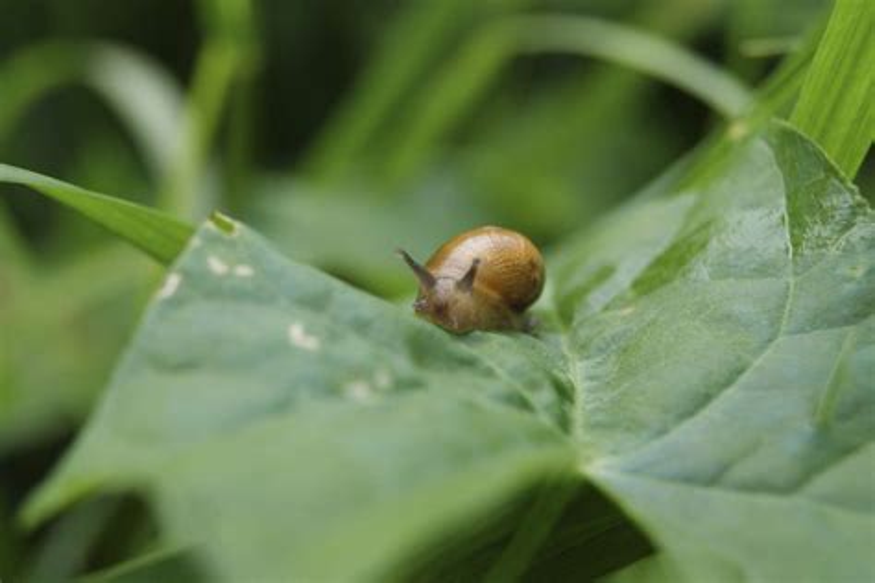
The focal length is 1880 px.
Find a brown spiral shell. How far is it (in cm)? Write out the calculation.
Pixel: (495, 264)
Edges: (440, 248), (543, 281)
Size in the image = √((543 - 440)² + (281 - 248)²) = 108 px
Real size ≈ 1.2 cm
Depth = focal length × real size / size in the image = 1880 × 1.2 / 108 = 20.9 cm
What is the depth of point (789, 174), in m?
0.179
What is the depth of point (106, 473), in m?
0.134
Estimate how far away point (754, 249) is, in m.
0.175
